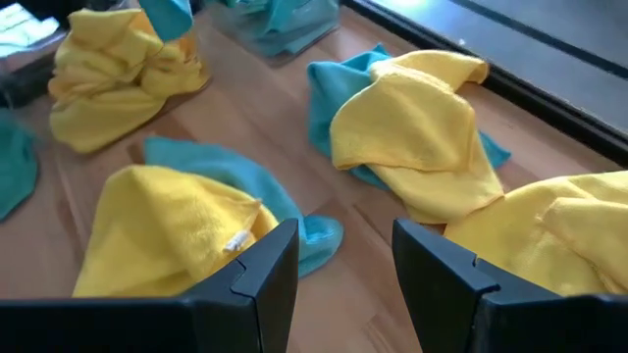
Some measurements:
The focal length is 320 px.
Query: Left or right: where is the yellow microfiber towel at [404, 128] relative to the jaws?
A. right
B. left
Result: A
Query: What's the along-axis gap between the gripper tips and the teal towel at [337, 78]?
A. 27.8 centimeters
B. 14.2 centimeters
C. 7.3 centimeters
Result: A
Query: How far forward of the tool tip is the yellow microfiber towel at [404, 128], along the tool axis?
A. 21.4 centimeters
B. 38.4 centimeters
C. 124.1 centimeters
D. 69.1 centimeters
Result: A
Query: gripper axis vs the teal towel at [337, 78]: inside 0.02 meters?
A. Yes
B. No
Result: B
